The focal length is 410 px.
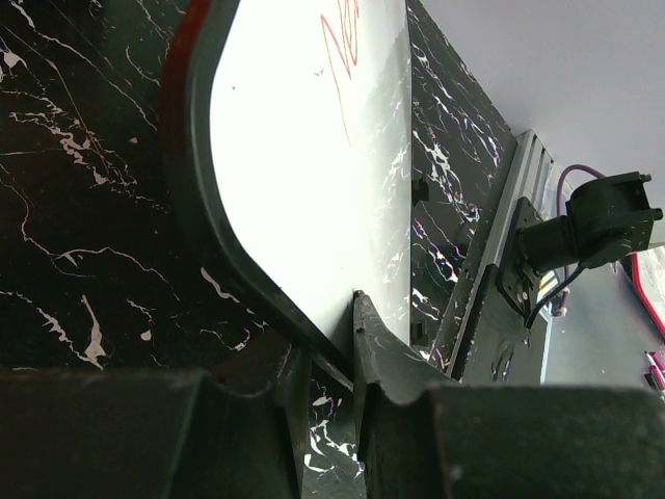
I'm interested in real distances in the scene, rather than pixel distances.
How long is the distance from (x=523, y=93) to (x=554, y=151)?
131 mm

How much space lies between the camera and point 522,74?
0.684 meters

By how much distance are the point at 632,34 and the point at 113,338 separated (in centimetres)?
76.3

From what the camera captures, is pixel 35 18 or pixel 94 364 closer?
pixel 94 364

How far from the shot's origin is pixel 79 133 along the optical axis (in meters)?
0.241

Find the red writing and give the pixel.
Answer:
(343, 42)

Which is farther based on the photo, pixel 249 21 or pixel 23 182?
pixel 23 182

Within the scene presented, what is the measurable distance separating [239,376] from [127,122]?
0.799ft

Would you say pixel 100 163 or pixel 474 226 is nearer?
pixel 100 163

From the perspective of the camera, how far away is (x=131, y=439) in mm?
31

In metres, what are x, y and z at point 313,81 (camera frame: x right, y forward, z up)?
(-0.006, 0.109, 0.046)

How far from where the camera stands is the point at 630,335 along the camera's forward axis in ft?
2.320

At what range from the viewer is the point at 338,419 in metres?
0.288

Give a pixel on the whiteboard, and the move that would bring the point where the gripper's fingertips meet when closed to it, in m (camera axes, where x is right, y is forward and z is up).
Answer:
(301,156), offset (-0.006, -0.049, 0.043)

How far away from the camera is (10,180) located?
0.212m

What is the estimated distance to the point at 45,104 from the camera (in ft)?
0.769

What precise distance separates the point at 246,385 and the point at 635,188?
495 millimetres

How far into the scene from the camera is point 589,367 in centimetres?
56.5

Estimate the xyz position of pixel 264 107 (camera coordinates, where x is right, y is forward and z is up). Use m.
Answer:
(-0.013, 0.078, 0.028)
